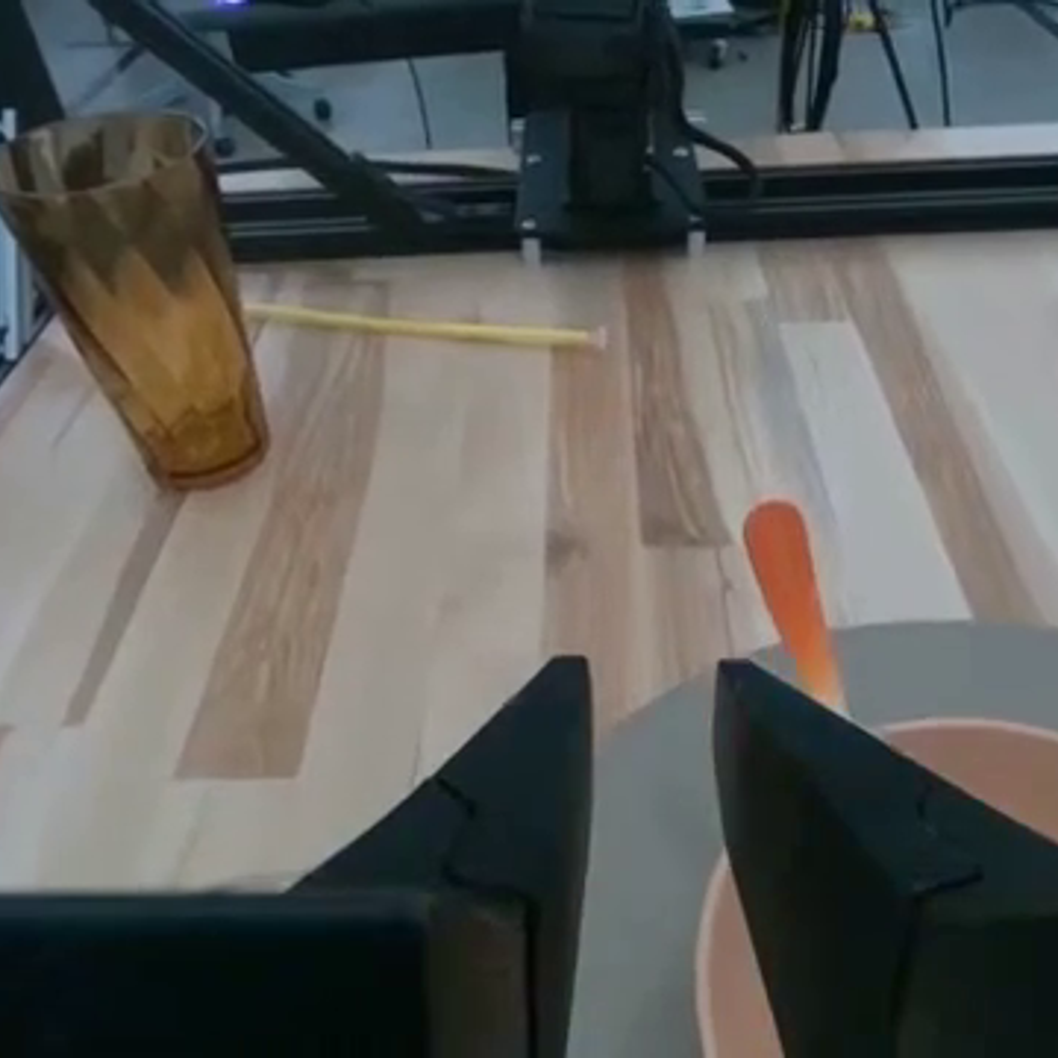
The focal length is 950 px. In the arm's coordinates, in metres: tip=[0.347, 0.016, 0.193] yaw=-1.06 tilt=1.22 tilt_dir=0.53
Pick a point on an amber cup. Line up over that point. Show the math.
Amber cup: pixel (139, 295)
Spot straight below the gripper: below the image
Gap right in the image ≈ -0.193 m
Gap up in the image ≈ 0.294 m
Image right, in the arm's axes = (cos(yaw), sin(yaw)) = (cos(-1.06), sin(-1.06)) = (0.489, -0.872)
Image up, in the arm's axes = (-sin(yaw), cos(yaw)) = (0.872, 0.489)
Move = gap right * image right + gap up * image up = -0.193 * (0.489, -0.872) + 0.294 * (0.872, 0.489) = (0.162, 0.312) m
Target = tip + move = (0.347, 0.016) + (0.162, 0.312) = (0.509, 0.328) m
Distance to move = sqrt(0.162^2 + 0.312^2) = 0.352 m
Lined up to begin with (within 0.02 m)? 0.352 >= 0.02, so no
